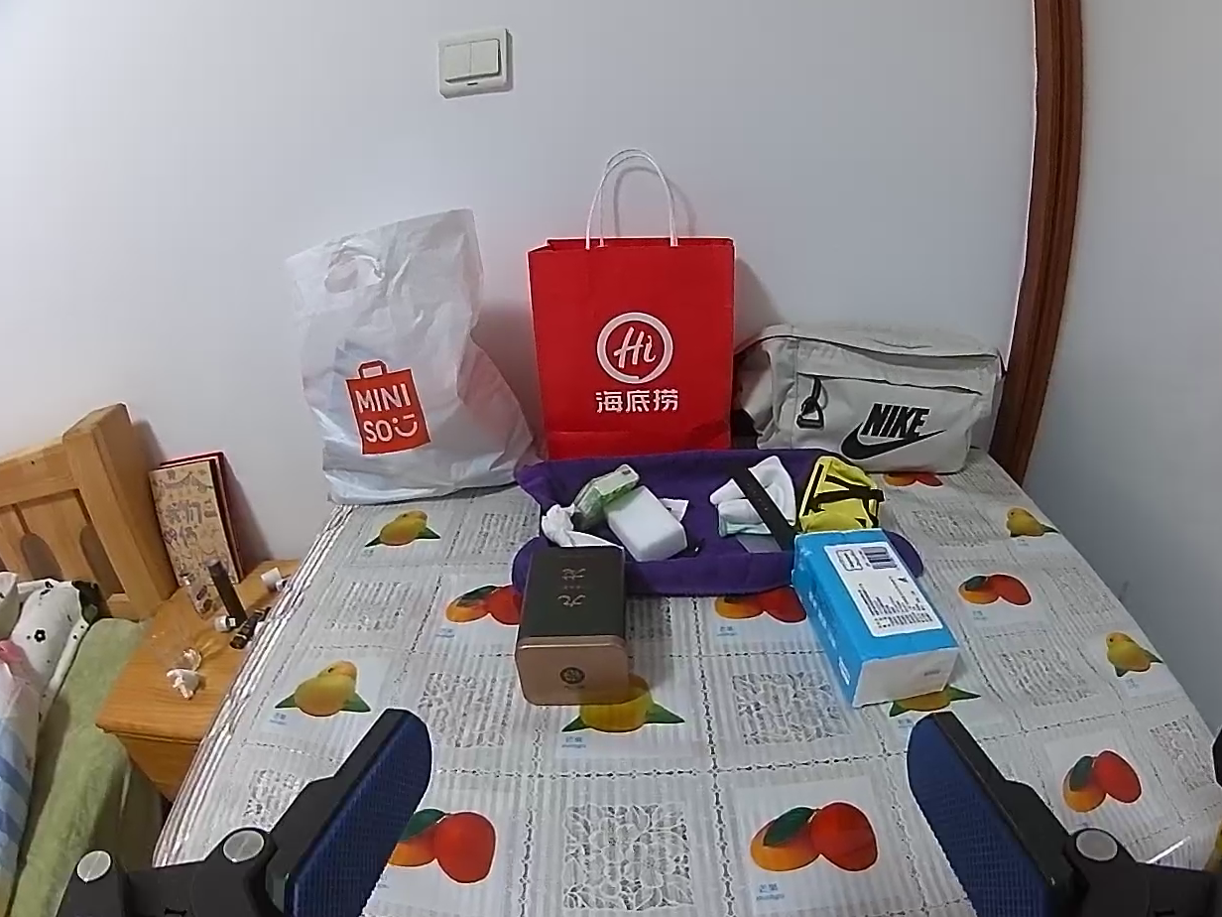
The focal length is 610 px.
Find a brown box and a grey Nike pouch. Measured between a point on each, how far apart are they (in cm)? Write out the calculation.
Brown box: at (573, 637), depth ≈ 42.5 cm
Grey Nike pouch: at (879, 399), depth ≈ 70.8 cm
Offset in the image plane ≈ 41.0 cm
Depth offset = 70.8 - 42.5 = 28.3 cm
Total distance = sqrt(offset in the image plane^2 + depth offset^2) = sqrt(41.0^2 + 28.3^2) = 49.8 cm
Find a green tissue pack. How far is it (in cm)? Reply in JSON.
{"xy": [608, 490], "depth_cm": 59.0}
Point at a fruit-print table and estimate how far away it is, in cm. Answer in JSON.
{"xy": [641, 851], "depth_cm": 35.3}
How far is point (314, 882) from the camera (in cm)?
6.4
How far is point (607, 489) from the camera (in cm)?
59.0
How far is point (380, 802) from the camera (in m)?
0.087
